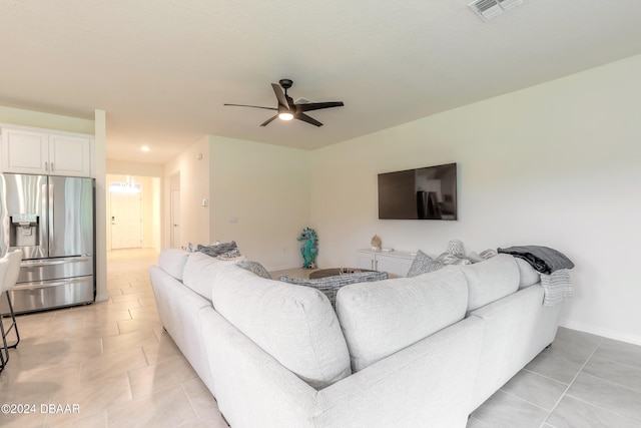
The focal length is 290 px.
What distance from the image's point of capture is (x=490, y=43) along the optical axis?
238cm

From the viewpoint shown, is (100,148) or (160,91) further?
(100,148)

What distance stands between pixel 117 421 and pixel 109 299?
287 centimetres

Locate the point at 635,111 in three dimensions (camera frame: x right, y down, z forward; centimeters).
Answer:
(282, -92, 260)

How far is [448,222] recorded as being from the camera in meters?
3.93

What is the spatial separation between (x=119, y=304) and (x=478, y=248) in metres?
4.61

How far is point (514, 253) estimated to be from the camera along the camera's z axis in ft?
7.72

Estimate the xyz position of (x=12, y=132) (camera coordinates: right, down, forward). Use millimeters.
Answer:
(-3721, -980, 3502)

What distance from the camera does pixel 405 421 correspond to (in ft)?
3.56

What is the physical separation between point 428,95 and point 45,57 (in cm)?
380

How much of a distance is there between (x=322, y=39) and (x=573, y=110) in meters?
2.63

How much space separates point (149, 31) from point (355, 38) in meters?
1.58

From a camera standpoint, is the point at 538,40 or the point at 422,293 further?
the point at 538,40

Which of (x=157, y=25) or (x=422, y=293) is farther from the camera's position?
(x=157, y=25)

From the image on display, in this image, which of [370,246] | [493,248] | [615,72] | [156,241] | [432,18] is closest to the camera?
[432,18]

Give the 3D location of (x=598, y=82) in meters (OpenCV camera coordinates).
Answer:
(2.67, -1.26, 2.78)

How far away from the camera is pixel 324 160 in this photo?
19.7ft

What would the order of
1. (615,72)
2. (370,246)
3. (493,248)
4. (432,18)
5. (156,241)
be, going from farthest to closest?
(156,241)
(370,246)
(493,248)
(615,72)
(432,18)

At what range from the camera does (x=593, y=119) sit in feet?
9.24

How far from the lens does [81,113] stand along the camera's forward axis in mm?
3992

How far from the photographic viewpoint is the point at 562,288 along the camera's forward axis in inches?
85.4

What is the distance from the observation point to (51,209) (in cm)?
346

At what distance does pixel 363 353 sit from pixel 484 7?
7.61 feet
